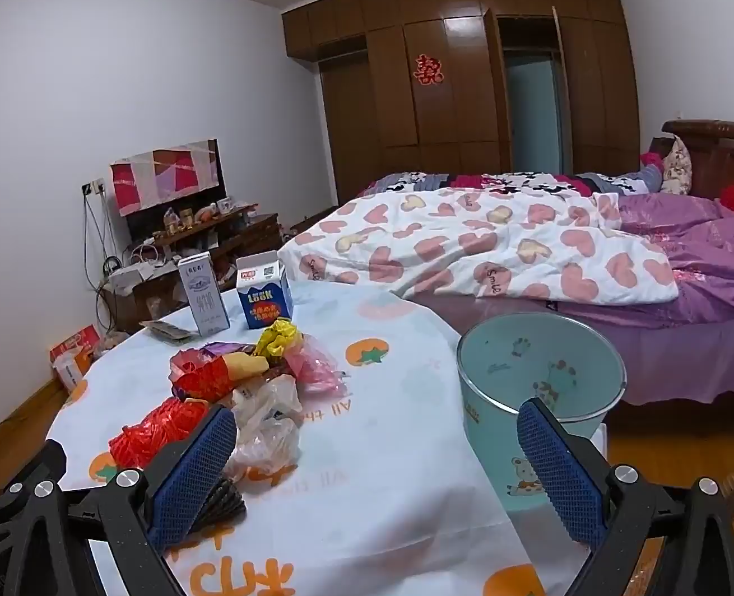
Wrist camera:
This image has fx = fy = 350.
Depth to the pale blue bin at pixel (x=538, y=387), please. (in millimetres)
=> 496 mm
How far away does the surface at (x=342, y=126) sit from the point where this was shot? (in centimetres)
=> 400.9 cm
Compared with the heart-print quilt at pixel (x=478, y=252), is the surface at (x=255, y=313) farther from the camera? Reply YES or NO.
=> NO
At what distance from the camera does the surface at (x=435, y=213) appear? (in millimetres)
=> 1274 mm
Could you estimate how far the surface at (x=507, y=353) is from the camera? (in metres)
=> 0.492 m
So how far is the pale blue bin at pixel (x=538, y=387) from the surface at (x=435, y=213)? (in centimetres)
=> 90.8 cm
